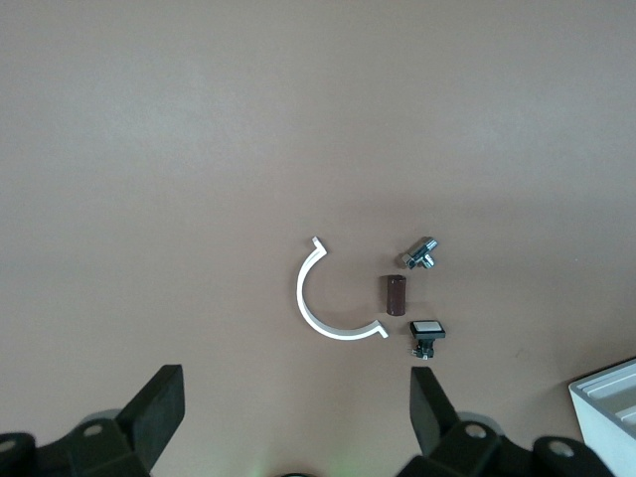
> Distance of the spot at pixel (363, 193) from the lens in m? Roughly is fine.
0.60 m
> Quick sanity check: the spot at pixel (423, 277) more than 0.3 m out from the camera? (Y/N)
Y
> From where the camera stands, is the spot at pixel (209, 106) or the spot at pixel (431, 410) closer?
The spot at pixel (431, 410)
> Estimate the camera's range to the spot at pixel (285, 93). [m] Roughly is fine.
0.56 m
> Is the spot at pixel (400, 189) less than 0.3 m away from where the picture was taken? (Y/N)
N
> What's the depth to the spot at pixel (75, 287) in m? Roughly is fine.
0.61 m
